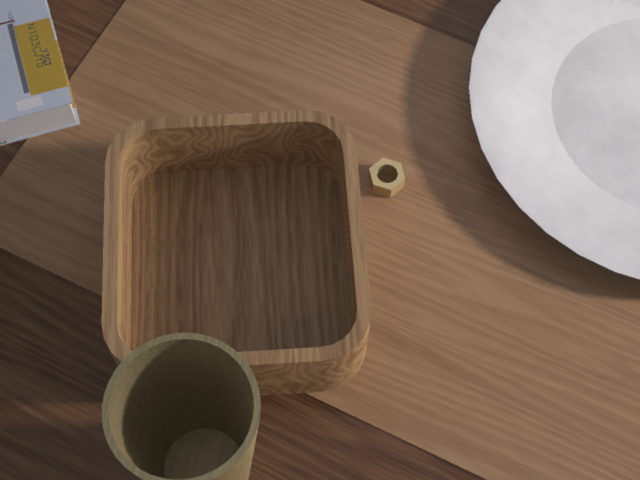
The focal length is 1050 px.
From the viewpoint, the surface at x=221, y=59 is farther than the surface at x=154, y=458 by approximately 135 millimetres.
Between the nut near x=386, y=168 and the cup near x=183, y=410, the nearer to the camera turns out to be the cup.
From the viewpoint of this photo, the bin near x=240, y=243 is 608 millimetres away.
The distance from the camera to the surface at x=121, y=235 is 569 millimetres.
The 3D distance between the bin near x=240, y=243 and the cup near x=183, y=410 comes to 114 millimetres.
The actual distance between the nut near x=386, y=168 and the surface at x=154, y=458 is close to 219 millimetres.
